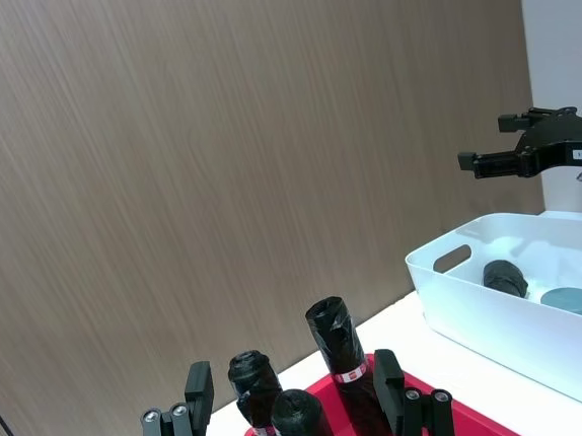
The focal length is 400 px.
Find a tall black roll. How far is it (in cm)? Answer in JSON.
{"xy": [328, 316], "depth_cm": 39.5}
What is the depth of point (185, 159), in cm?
50.8
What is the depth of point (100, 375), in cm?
49.3
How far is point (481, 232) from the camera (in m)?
0.618
